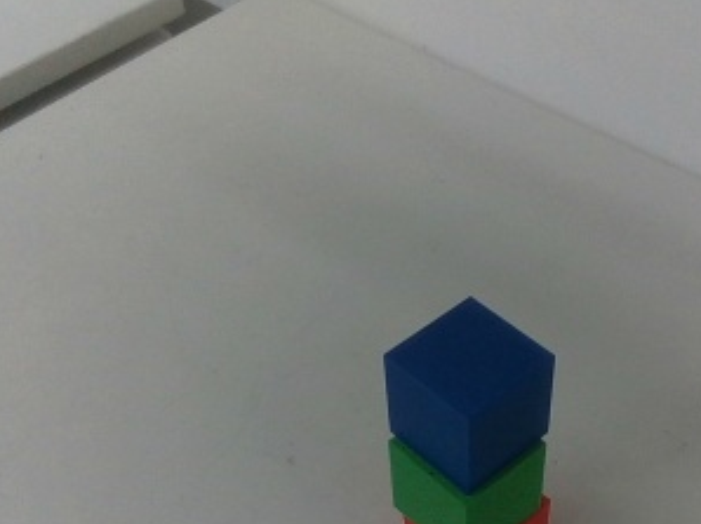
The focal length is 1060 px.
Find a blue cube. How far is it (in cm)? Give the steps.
Position in the image: (466, 370)
Edges: (407, 339), (532, 443)
Size in pixels = sqrt((532 - 407)**2 + (443 - 339)**2) = 163 px
True size ~ 6.5 cm
Depth = focal length * true size / size in pixels = 1060 * 6.5 / 163 = 42.3 cm
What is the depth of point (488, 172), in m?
0.727
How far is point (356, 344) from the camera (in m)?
0.622
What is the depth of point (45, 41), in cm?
84.1
